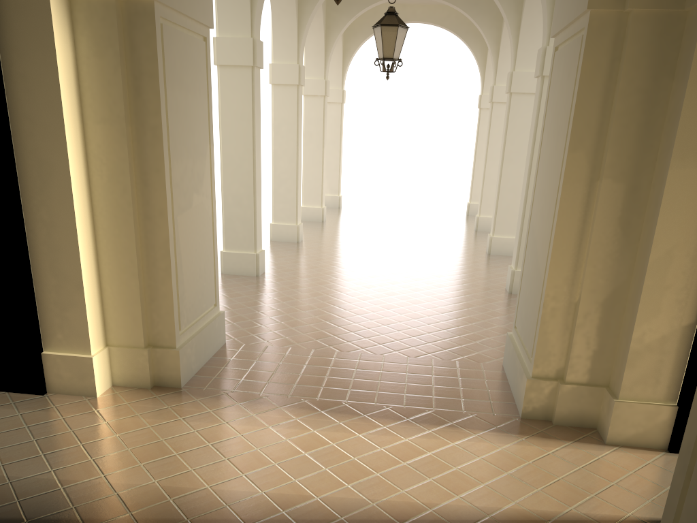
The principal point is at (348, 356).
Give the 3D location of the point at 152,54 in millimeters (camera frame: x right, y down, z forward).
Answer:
(-1715, -2649, 5223)

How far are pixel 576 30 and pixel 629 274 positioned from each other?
2.15m

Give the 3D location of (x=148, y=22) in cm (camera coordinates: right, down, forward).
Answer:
(-172, -288, 514)

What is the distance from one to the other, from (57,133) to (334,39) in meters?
13.5

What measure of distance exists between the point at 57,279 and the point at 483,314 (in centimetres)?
614

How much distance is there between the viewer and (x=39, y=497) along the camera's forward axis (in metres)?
4.35

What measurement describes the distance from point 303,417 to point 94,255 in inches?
101

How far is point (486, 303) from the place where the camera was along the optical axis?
10.0 meters

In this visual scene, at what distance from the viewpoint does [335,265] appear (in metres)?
12.4

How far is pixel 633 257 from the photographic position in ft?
17.2

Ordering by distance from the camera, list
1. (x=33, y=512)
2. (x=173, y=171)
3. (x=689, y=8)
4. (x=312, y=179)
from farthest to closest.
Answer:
1. (x=312, y=179)
2. (x=173, y=171)
3. (x=689, y=8)
4. (x=33, y=512)

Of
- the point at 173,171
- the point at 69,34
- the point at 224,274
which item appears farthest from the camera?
the point at 224,274

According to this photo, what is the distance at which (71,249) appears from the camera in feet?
18.1

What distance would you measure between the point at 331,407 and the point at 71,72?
381cm

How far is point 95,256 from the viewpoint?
5796 mm

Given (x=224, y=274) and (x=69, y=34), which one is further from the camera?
(x=224, y=274)

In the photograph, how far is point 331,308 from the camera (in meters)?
9.33

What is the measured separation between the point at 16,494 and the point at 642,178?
218 inches

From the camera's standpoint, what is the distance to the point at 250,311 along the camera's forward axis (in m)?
9.02

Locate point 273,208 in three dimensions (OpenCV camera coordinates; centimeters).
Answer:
(-184, -364, 1461)

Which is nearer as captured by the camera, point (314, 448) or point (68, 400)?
point (314, 448)

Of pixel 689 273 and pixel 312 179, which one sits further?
pixel 312 179

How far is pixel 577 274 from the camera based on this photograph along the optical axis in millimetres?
5435
